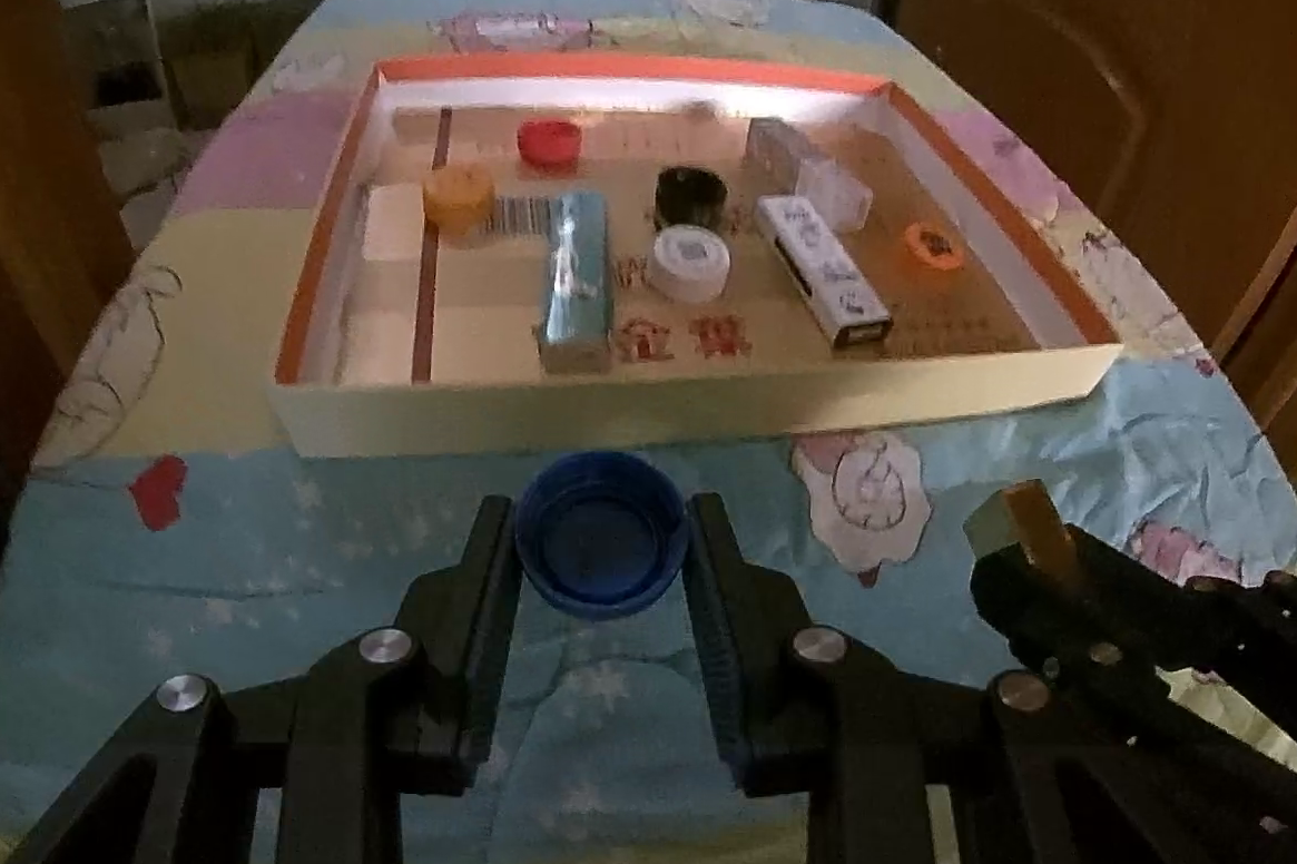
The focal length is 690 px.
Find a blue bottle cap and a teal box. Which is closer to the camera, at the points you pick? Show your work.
Blue bottle cap: pixel (599, 549), depth ≈ 11.7 cm
Teal box: pixel (577, 280), depth ≈ 23.2 cm
Compare the depths: 11.7 < 23.2
Closer: blue bottle cap
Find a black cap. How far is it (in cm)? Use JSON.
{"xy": [691, 193], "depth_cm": 27.5}
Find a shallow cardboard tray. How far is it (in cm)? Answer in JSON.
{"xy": [703, 402], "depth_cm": 19.0}
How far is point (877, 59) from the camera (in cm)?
49.8
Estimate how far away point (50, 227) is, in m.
0.189
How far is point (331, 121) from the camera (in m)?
0.334
